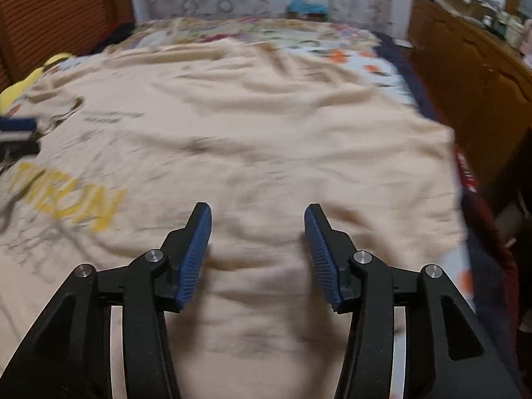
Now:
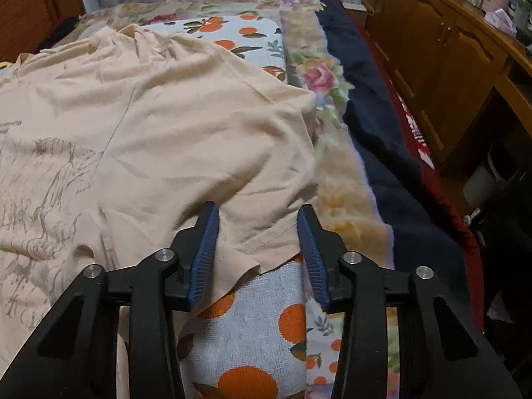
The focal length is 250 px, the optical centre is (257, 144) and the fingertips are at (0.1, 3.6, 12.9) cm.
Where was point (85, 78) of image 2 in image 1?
[225, 84]
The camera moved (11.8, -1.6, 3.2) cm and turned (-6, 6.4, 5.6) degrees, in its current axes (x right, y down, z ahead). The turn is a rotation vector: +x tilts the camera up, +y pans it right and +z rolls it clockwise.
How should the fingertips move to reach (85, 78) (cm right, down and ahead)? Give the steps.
Same point in image 1: (225, 84)
Lens distortion: too large to triangulate
Estimated depth: about 21.9 cm
Right of the camera: about -18.9 cm
Down from the camera: about -7.2 cm
Offset = (right, down, depth) - fingertips = (-18.9, -7.2, 21.9) - (0.1, 3.6, 12.9) = (-19.0, -10.8, 9.0) cm
Is that point where the fingertips would close? no
